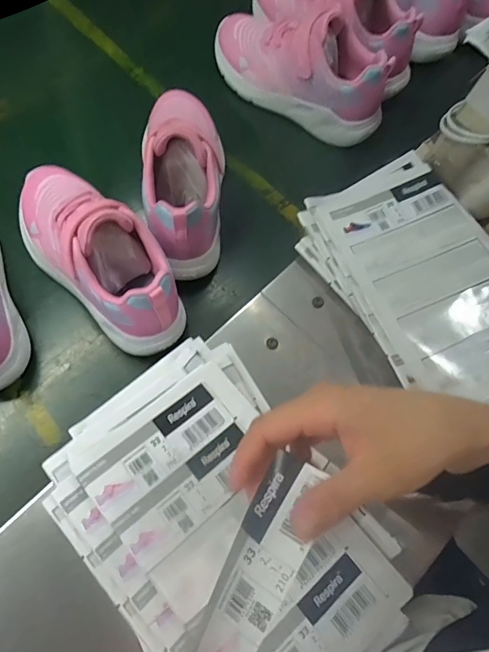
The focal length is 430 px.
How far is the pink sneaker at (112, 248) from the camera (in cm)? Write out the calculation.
Edges: (26, 178), (181, 337)
Actual size across the view ≈ 21.1 cm
Apparent size = √((181 − 26)² + (337 − 178)²) = 222 px
Depth = focal length × actual size / apparent size = 430 × 21.1 / 222 = 40.9 cm
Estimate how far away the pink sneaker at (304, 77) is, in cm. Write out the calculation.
Edges: (217, 28), (382, 116)
Actual size across the view ≈ 21.8 cm
Apparent size = √((382 − 217)² + (116 − 28)²) = 187 px
Depth = focal length × actual size / apparent size = 430 × 21.8 / 187 = 50.1 cm
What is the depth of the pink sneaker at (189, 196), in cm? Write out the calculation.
Edges: (183, 90), (183, 280)
Actual size across the view ≈ 19.3 cm
Apparent size = 280 − 90 = 190 px
Depth = focal length × actual size / apparent size = 430 × 19.3 / 190 = 43.7 cm
